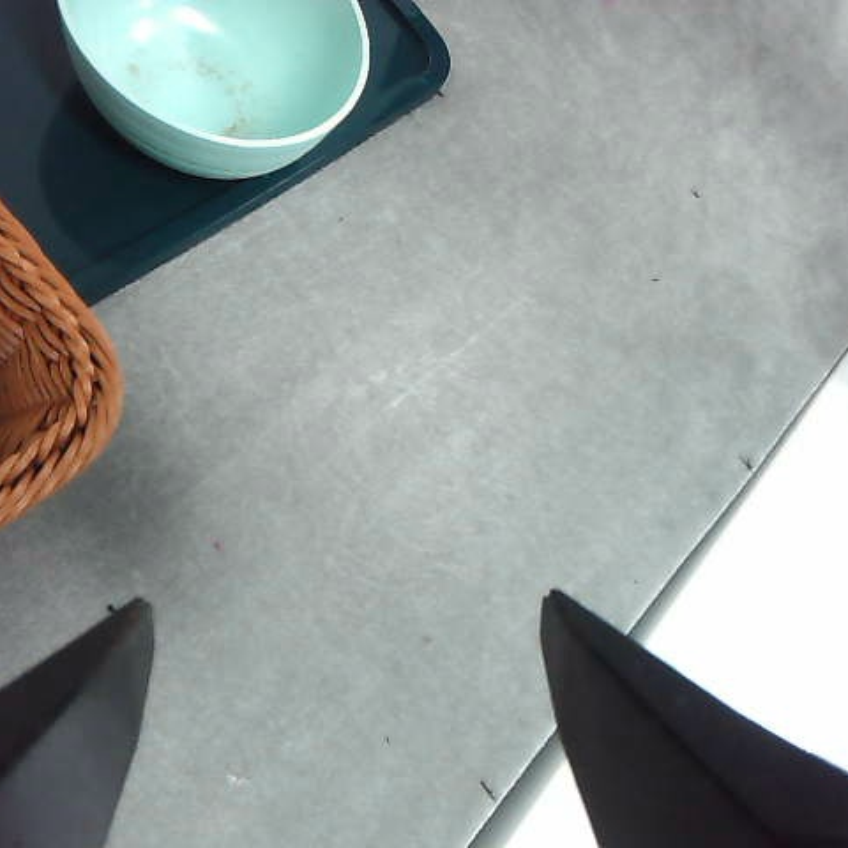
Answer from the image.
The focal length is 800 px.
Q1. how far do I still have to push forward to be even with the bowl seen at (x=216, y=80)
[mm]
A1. Around 287 mm.

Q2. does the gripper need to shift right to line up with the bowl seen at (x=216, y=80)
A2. No.

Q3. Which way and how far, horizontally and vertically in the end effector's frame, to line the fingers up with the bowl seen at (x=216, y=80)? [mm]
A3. 61 mm to the left, 89 mm up.

